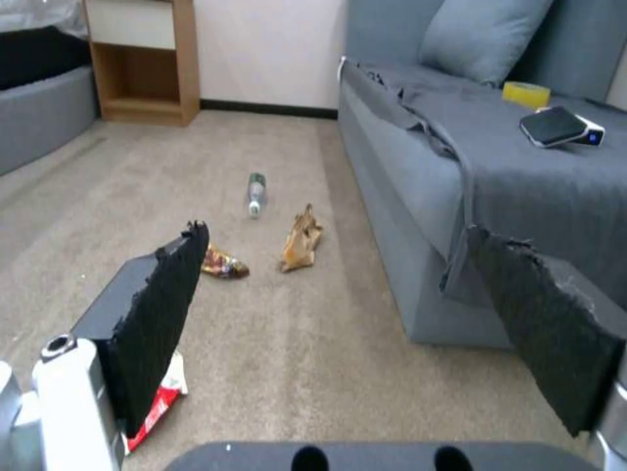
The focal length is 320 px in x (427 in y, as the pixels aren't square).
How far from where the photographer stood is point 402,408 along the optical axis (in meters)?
0.549

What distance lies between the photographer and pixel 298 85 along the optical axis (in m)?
1.875

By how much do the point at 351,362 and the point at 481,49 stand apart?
1.011 meters

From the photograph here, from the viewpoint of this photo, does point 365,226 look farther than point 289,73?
No

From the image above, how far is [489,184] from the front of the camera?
1.532 feet

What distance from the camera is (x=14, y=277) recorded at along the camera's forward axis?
0.707 metres

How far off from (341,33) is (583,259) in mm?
1584

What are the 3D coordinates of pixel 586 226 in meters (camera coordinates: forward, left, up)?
(0.493, -0.426, 0.013)

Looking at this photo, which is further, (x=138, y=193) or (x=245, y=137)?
(x=245, y=137)

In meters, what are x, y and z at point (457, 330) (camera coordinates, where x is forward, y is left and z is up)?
(0.633, -0.286, -0.138)

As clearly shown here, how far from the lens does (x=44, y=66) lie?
4.067 ft

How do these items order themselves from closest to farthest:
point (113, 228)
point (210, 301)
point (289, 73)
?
point (210, 301)
point (113, 228)
point (289, 73)

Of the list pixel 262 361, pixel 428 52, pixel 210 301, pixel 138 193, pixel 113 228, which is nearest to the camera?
pixel 262 361

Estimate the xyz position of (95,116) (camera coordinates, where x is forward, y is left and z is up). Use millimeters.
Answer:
(1518, 1056, 436)

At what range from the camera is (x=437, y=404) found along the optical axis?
558 mm

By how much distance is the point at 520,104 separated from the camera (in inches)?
34.11

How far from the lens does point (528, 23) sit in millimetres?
1052

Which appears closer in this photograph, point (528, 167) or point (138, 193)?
point (528, 167)

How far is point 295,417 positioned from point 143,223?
655mm

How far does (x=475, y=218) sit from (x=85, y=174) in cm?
123.9

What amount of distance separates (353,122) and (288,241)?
572 mm

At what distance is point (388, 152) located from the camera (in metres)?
0.758

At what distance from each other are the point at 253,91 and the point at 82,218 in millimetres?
1180
